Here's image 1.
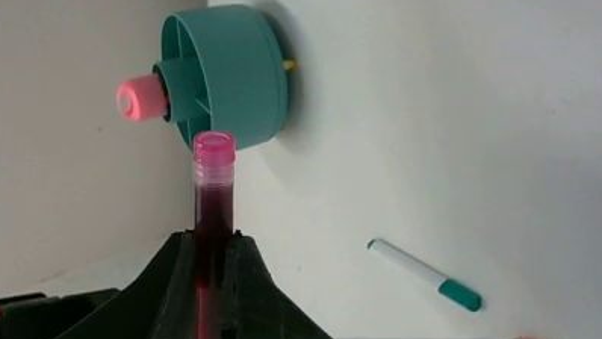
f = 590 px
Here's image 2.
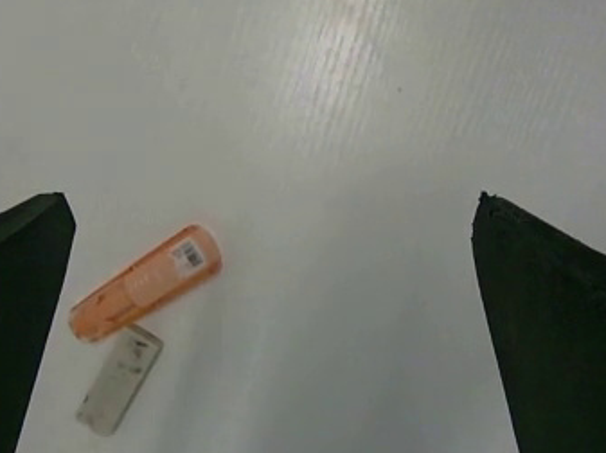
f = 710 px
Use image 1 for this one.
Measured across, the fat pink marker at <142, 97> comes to 2 inches.
